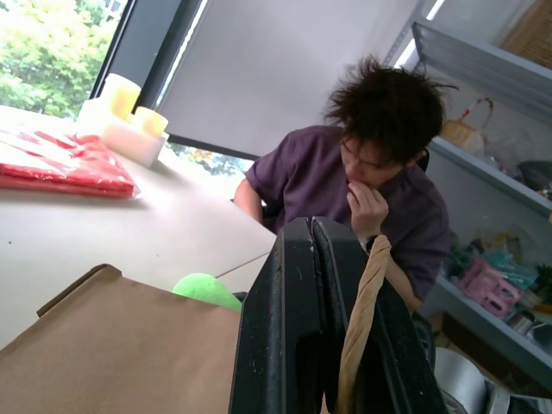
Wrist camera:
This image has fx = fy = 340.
> Camera-to-spot at pixel (143, 31) range in cm? Answer in a sentence.
The range from the camera to the spot at pixel (143, 31) is 92.5 centimetres.
> the spot at pixel (278, 266) or the spot at pixel (502, 302) nearer to camera
Answer in a sentence.
For the spot at pixel (278, 266) versus the spot at pixel (502, 302), closer to the camera is the spot at pixel (278, 266).
> What is the distance between the camera and the spot at pixel (377, 67) in cm? Answer in a sentence.
The camera is separated from the spot at pixel (377, 67) by 69.6 centimetres.
